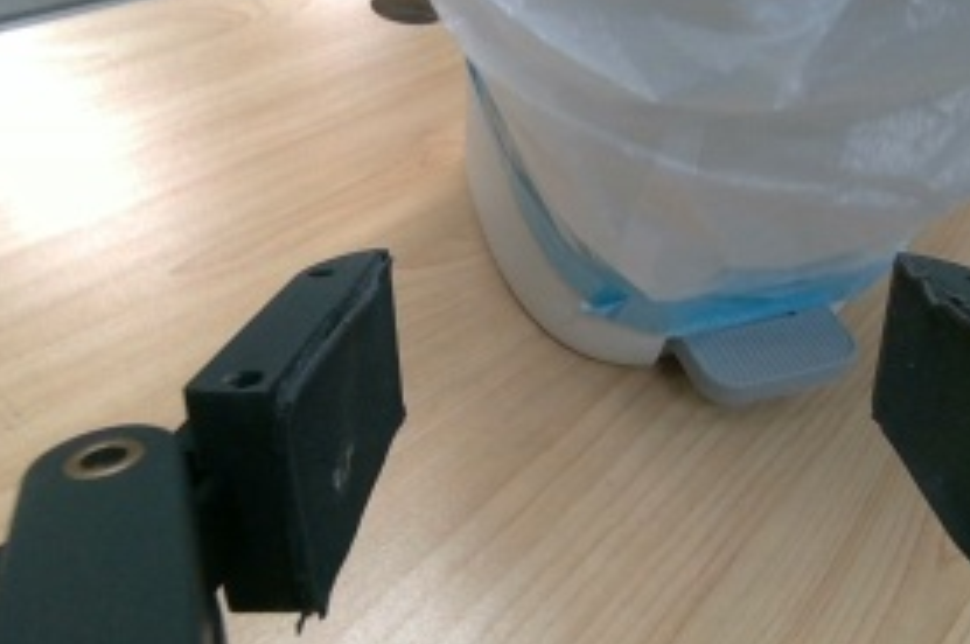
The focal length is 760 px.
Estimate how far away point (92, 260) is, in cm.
29.7
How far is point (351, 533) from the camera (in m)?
0.09
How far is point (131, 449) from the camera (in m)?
0.07
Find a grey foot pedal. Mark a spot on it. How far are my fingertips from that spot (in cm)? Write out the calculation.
Where the fingertips would meet: pixel (656, 365), depth ≈ 11.4 cm
Grey foot pedal: pixel (765, 358), depth ≈ 27.9 cm
Ahead = object depth - fingertip depth = 27.9 - 11.4 = 16.5 cm
Right of the fingertips ≈ 5.4 cm
Down from the fingertips ≈ 0.8 cm
Total distance = sqrt(ahead^2 + right^2 + down^2) = sqrt(16.5^2 + 5.4^2 + 0.8^2) = 17.4 cm
